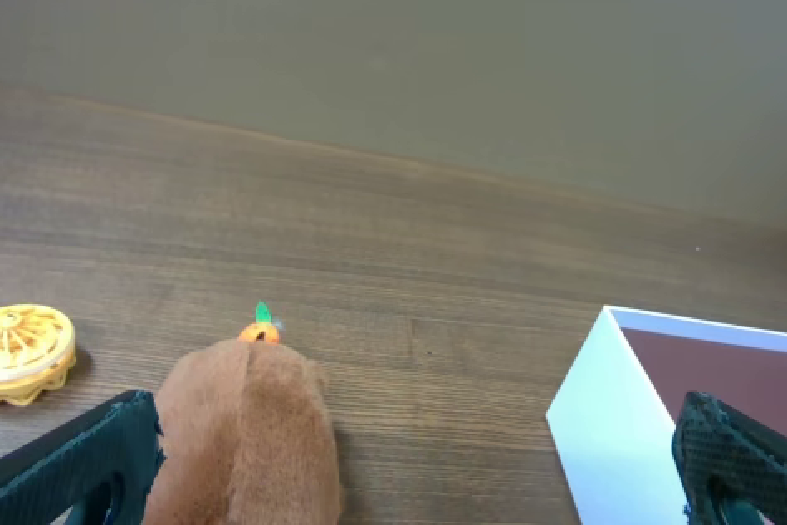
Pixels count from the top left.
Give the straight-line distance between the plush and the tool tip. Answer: It measures 0.117 m.
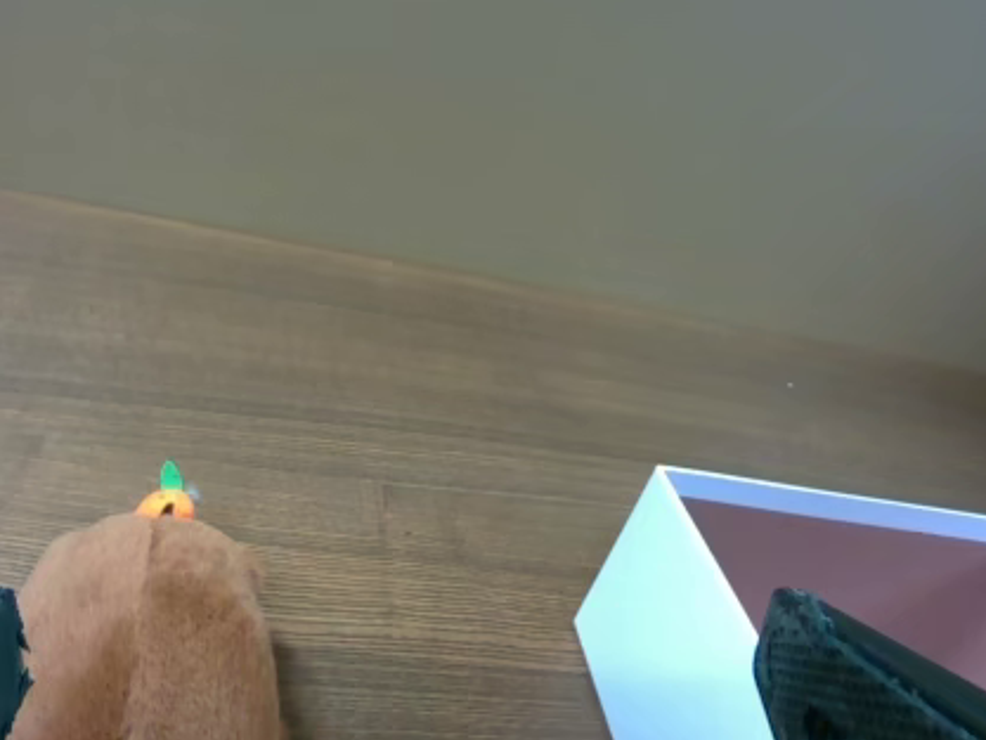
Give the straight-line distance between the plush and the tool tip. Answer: It measures 0.114 m.
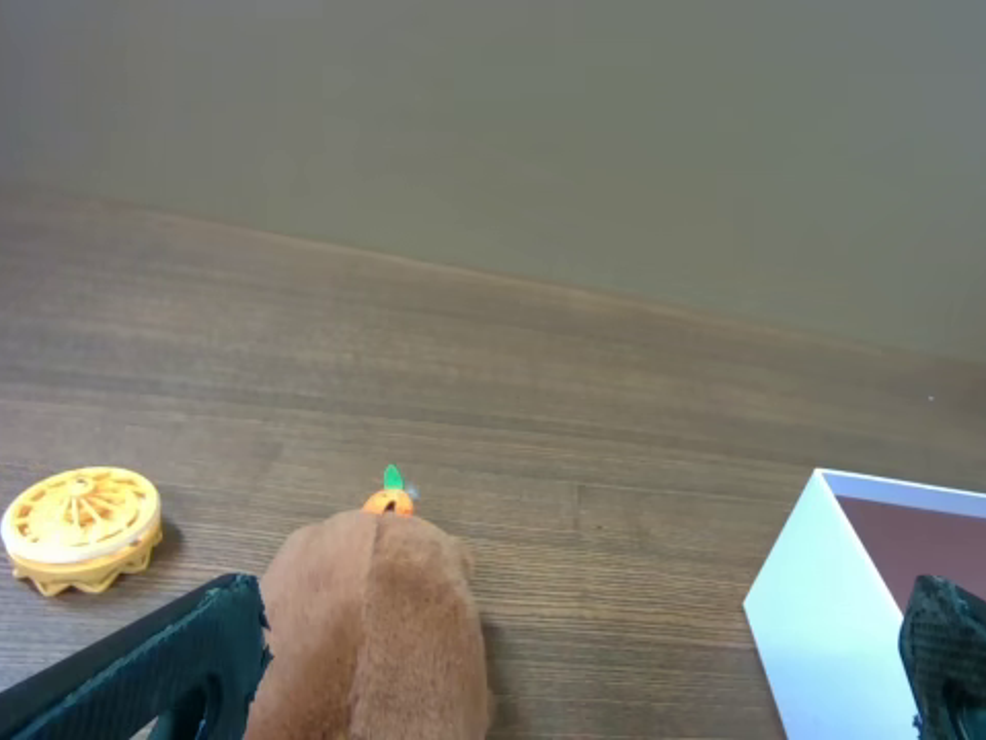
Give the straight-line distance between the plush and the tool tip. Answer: It measures 0.117 m.
